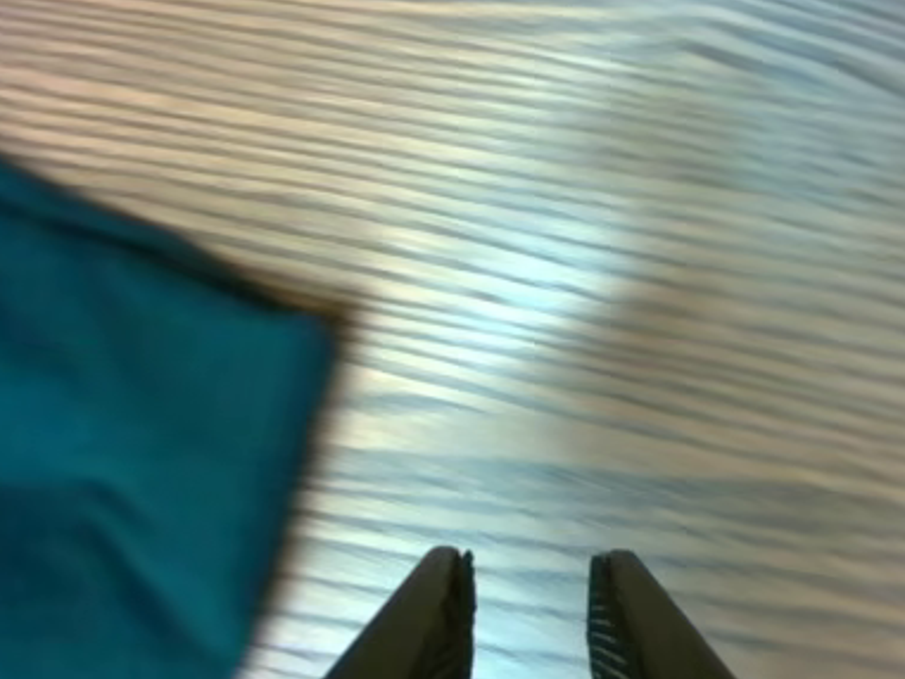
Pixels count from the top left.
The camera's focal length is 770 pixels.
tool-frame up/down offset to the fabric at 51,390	down: 2.6 centimetres
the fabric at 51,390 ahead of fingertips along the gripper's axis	9.1 centimetres
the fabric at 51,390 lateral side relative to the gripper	left
